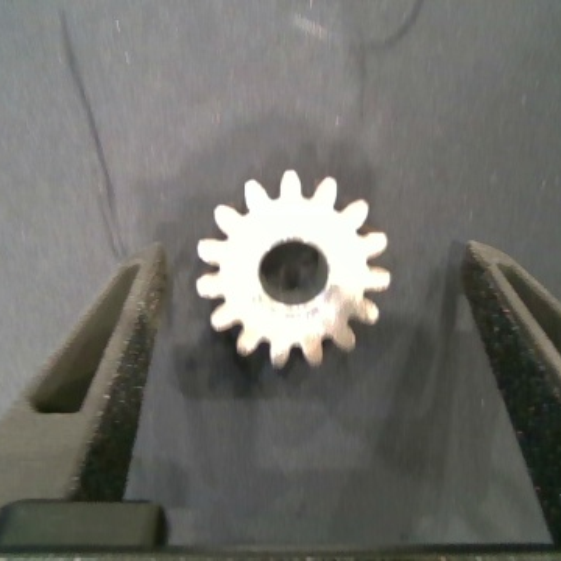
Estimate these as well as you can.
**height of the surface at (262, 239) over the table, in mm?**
Approx. 25 millimetres

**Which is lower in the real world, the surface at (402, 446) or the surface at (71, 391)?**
The surface at (402, 446)

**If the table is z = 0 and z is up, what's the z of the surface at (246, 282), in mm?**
Approx. 25 millimetres

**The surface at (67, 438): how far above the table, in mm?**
Approx. 65 millimetres

